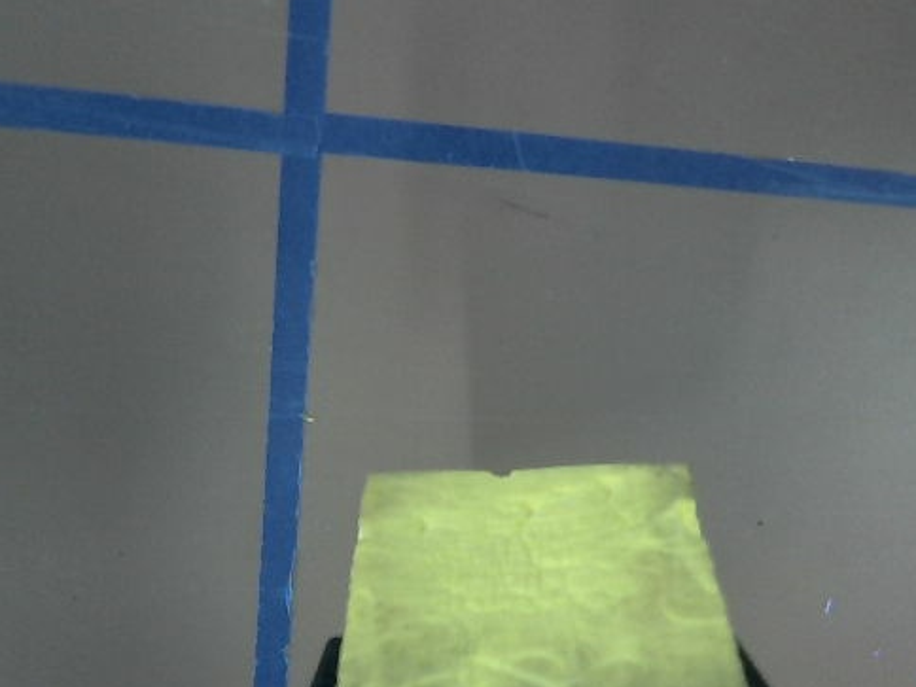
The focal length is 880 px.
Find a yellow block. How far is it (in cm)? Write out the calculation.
Pixel: (540, 665)
Endpoints: (345, 641), (733, 641)
Apparent size = 733 - 345 = 388 px
Actual size ~ 5.8 cm
Depth = focal length * actual size / apparent size = 880 * 5.8 / 388 = 13.2 cm
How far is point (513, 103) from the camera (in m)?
0.22
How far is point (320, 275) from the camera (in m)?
0.23
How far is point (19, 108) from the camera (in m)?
0.20
